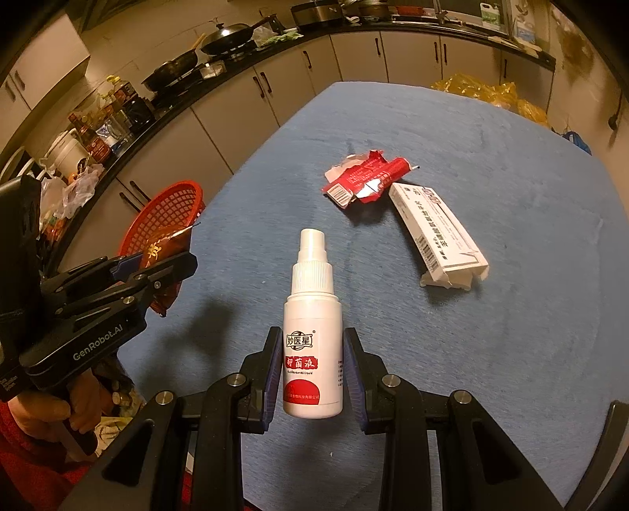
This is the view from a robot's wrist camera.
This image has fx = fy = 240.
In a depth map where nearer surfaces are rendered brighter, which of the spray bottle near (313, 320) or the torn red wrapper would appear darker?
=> The torn red wrapper
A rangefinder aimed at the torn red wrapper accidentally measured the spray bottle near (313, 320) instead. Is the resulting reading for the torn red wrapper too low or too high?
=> Too low
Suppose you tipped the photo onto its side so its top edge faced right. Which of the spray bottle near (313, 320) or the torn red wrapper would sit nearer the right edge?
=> The torn red wrapper
